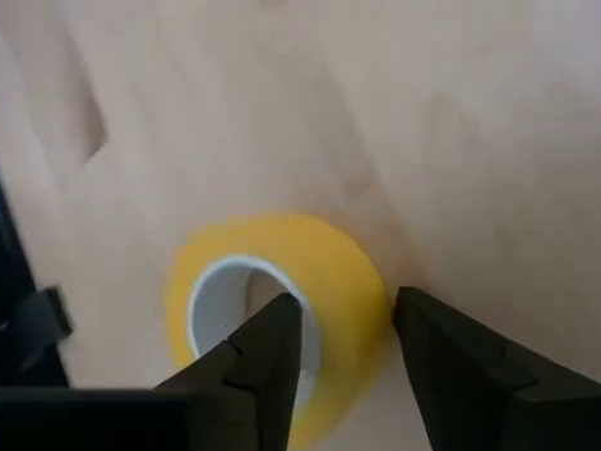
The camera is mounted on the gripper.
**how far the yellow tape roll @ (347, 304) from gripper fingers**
1.7 cm

